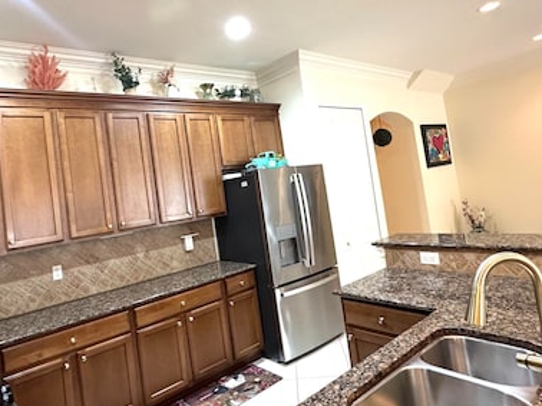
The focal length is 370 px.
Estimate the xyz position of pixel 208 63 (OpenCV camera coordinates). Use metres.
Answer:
(-0.65, -1.43, 3.61)

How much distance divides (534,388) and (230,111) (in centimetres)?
297

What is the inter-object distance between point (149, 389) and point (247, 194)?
1.65 metres

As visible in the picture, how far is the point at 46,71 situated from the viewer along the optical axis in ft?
8.33

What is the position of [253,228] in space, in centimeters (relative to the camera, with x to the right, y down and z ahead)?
(-18, 21, 328)

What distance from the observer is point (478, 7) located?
3.28m

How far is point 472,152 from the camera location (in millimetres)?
5831

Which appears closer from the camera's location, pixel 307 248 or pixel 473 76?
pixel 307 248

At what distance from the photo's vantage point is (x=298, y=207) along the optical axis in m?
3.36

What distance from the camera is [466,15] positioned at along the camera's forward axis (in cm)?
340

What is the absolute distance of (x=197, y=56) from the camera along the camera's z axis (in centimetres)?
335

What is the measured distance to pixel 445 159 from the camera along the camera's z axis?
5794mm

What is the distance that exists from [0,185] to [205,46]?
1956 millimetres

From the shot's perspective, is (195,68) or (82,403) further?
(195,68)

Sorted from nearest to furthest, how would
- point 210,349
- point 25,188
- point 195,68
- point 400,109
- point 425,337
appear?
point 425,337
point 25,188
point 210,349
point 195,68
point 400,109

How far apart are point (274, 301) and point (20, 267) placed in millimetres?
1986

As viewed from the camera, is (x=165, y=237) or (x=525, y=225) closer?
(x=165, y=237)

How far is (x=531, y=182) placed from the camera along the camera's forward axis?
5442 mm

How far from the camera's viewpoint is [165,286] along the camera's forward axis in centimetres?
293

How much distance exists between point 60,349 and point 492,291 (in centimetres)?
241

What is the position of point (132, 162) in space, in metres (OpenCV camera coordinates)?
(-1.13, -0.33, 2.87)

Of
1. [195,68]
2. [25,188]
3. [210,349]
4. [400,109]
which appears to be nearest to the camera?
[25,188]

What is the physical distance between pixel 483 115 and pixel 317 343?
4.32 meters
